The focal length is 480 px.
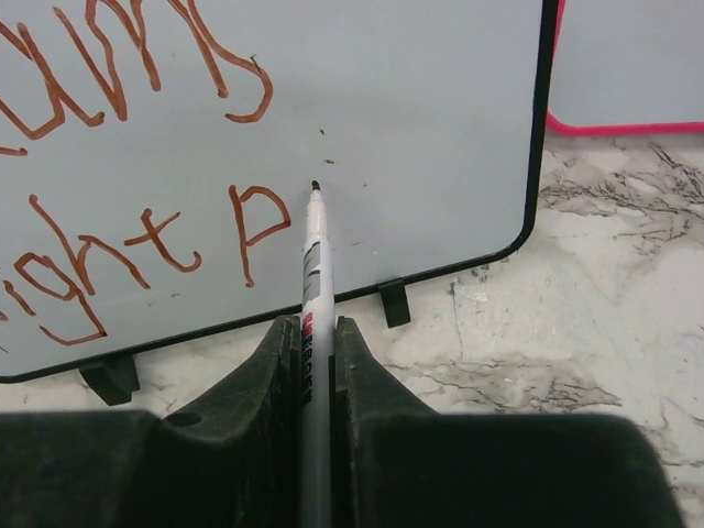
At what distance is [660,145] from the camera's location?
0.29 m

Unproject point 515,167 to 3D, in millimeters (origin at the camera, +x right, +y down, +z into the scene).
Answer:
(73, -43, 215)

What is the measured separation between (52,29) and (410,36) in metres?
0.12

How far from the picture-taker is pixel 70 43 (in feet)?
0.49

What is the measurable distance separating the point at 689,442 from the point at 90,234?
320 mm

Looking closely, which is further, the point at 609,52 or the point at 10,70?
the point at 609,52

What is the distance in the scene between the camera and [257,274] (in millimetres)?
228

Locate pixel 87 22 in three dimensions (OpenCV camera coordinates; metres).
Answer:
(-0.084, -0.077, 0.148)

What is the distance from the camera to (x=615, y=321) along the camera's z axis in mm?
273

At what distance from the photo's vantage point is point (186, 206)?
0.20 meters

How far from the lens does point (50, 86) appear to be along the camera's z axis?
157 millimetres

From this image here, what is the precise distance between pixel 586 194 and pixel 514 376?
11.7cm

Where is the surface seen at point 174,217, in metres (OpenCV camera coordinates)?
(-0.075, -0.020, 0.200)

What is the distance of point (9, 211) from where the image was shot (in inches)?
7.25

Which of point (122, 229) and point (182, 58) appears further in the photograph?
point (122, 229)

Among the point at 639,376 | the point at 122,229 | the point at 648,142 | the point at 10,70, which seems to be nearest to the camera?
the point at 10,70

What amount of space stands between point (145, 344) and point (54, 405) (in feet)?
0.25

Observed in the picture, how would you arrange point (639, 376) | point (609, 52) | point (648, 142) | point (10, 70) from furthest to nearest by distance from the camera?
point (648, 142)
point (639, 376)
point (609, 52)
point (10, 70)

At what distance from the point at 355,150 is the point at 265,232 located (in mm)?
55

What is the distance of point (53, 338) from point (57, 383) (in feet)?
0.17

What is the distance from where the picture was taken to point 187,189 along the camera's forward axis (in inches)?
7.56

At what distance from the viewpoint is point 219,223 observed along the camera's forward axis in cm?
20.6

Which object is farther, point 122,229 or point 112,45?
point 122,229
